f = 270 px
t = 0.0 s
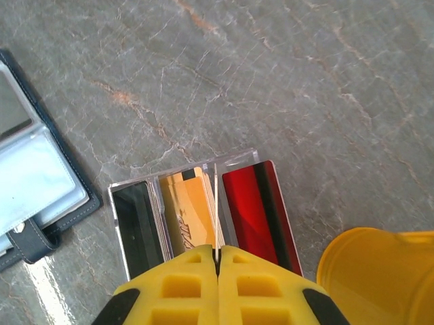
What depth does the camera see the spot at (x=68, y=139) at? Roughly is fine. 220 millimeters.
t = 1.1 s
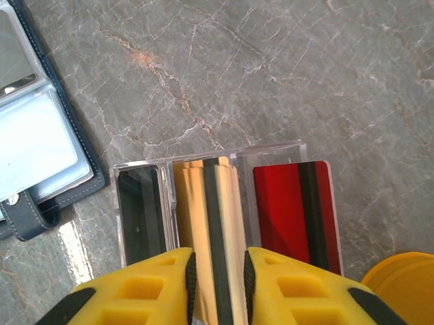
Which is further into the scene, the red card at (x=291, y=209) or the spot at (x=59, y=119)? The spot at (x=59, y=119).
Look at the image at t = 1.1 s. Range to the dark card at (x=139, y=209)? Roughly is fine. 141 millimeters.
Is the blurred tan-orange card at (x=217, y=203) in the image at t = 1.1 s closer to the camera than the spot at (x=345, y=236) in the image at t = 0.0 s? Yes.
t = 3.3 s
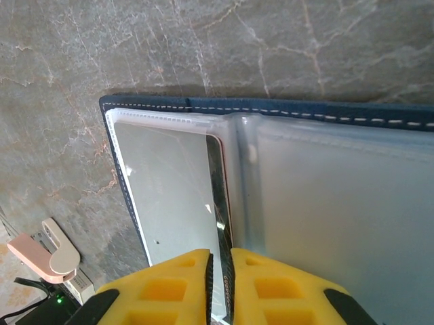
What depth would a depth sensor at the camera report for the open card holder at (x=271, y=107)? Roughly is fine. 68 millimeters.
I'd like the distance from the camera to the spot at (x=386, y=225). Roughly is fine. 60 millimeters.
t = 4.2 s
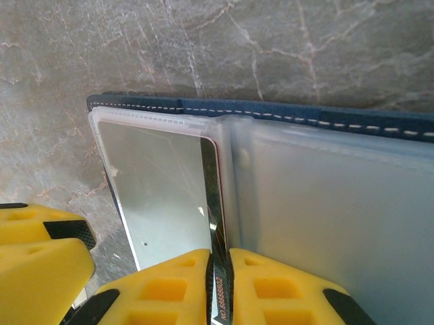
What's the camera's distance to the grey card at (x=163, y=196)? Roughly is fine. 99 millimeters.
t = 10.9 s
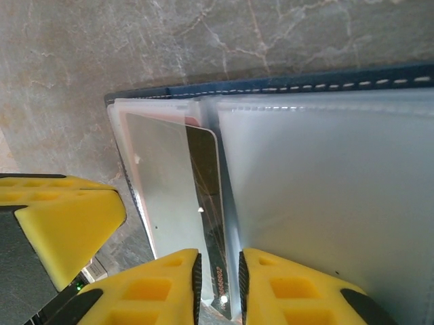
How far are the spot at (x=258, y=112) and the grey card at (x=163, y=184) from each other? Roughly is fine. 63 millimeters.
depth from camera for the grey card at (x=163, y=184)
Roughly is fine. 118 millimeters.
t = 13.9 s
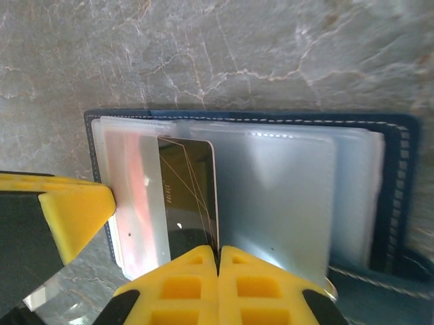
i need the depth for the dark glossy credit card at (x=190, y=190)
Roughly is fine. 108 millimeters.
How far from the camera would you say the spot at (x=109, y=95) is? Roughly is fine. 141 millimeters.
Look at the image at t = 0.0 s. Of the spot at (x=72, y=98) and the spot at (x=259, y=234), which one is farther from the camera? The spot at (x=72, y=98).
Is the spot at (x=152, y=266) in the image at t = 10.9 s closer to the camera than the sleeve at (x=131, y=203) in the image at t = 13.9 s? Yes.
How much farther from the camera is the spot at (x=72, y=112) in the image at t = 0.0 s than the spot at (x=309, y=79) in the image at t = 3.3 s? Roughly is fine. 159 millimeters.
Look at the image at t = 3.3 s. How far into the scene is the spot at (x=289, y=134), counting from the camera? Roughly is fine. 67 millimeters.
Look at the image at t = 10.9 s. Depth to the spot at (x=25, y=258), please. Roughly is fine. 93 millimeters.
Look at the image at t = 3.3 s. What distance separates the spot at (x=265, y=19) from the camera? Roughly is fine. 65 millimeters.
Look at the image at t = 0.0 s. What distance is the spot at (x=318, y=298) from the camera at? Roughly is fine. 59 millimeters.
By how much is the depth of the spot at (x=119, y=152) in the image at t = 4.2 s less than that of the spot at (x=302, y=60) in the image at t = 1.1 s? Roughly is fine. 83 millimeters.
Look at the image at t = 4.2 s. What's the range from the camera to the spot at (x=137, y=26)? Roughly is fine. 86 millimeters.
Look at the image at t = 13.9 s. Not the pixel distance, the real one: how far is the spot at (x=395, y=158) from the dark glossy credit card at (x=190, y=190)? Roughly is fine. 72 millimeters.
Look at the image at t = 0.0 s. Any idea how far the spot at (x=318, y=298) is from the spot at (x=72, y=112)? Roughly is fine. 232 millimeters.
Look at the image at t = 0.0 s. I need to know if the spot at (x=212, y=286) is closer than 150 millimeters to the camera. Yes.
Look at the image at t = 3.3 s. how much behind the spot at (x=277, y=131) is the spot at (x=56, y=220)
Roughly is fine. 202 millimeters.
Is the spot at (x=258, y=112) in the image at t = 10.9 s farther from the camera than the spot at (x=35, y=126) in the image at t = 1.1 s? No.
